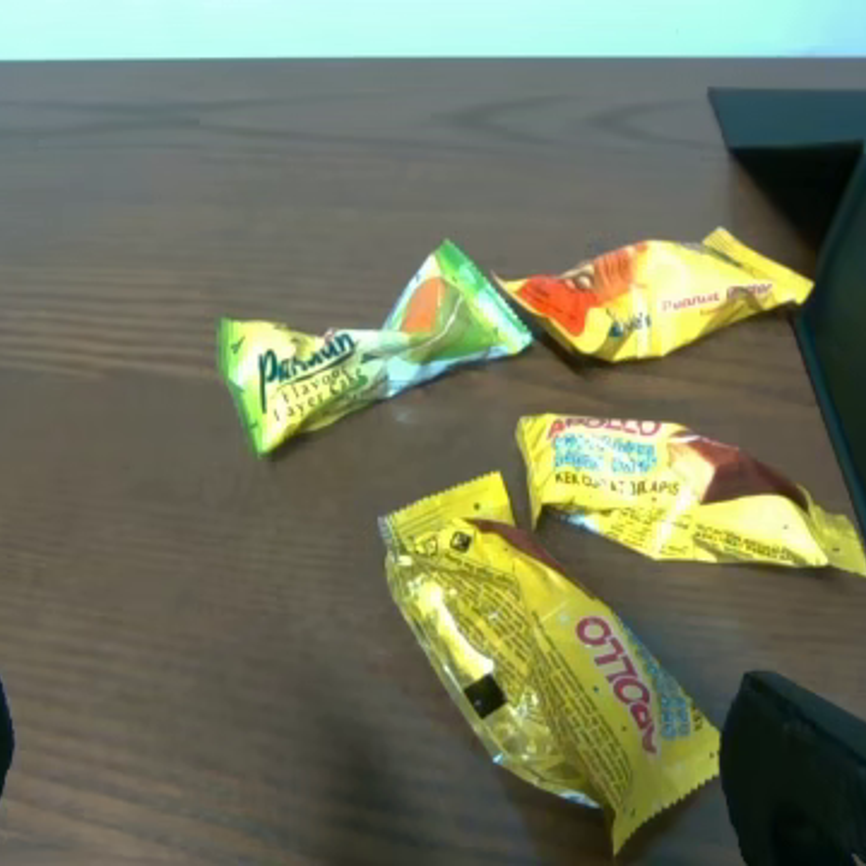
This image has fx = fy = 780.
Prompt: How long does the yellow packet at (585, 720) measure from end to end? In centimetres, please. Roughly is fine. Digits only.
Response: 11

Prompt: Tell me the width of the yellow packet at (585, 720) in the real world. In centimetres, please. Roughly is fine. Digits only.
Response: 5

Prompt: Not the length, the width: how wide is the Apollo packet at (655, 292)? In centimetres, please. Roughly is fine. Digits only.
Response: 5

Prompt: which is deeper the yellow packet at (585, 720) or the Apollo packet at (655, 292)
Response: Apollo packet

